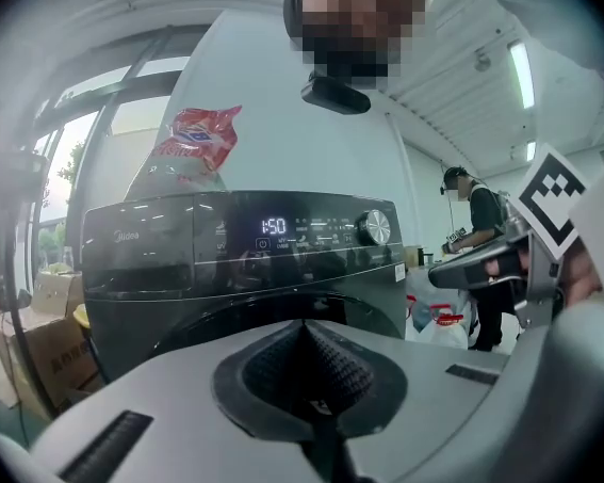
I want to know how far the dark grey washing machine at (x=239, y=282) is from the camera.
[1] 30.9 centimetres [2] 19.9 centimetres
=> 2
Compare the depth of the spot at (x=190, y=318) and the spot at (x=424, y=226). Which is farther?
[1] the spot at (x=190, y=318) [2] the spot at (x=424, y=226)
=> 2
the depth at the spot at (x=320, y=280)?
[1] 112.0 centimetres [2] 39.9 centimetres [3] 66.9 centimetres [4] 23.9 centimetres
=> 4
Quick one: how much further out is the spot at (x=425, y=146) than the spot at (x=336, y=159)?
[1] 50.4 centimetres [2] 95.5 centimetres [3] 181.1 centimetres [4] 343.2 centimetres
=> 2
